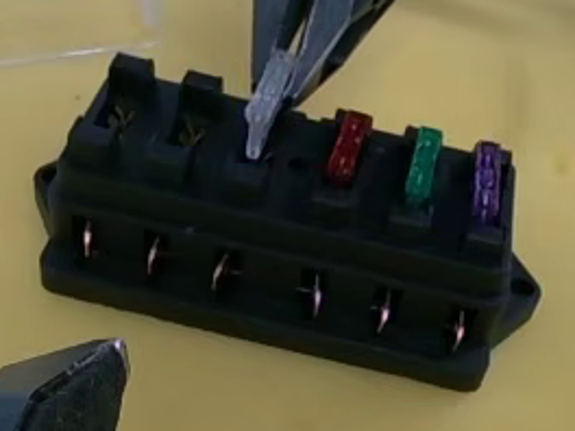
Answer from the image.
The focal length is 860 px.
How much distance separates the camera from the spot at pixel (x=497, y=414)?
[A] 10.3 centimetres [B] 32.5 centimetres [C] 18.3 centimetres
[C]
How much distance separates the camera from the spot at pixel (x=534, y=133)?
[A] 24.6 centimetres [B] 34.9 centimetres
[A]
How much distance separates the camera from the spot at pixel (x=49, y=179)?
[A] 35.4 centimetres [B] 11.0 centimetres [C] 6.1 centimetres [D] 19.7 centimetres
[D]
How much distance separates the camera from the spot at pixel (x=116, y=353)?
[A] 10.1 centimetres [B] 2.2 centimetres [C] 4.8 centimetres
[A]
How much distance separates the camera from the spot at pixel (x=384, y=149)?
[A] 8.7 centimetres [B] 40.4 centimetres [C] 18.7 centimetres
[C]
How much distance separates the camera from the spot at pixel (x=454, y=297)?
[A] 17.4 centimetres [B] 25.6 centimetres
[A]
